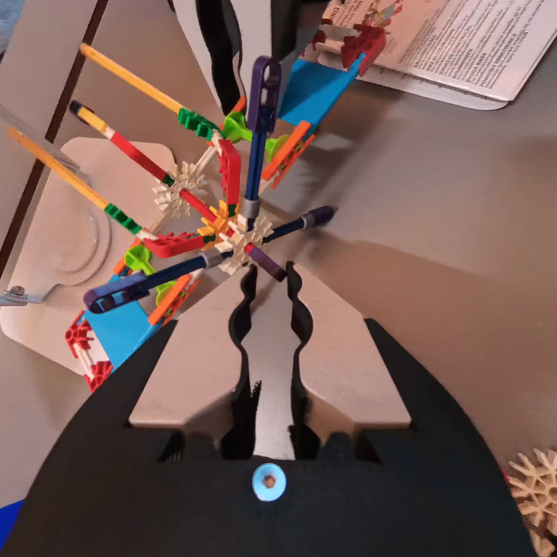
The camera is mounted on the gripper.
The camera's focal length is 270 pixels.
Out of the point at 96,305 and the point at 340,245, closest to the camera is the point at 96,305.
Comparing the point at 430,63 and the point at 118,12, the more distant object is the point at 118,12.
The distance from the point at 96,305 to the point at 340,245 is 6 in.
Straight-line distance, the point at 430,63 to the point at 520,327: 7 in.
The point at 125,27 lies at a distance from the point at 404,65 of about 13 in.
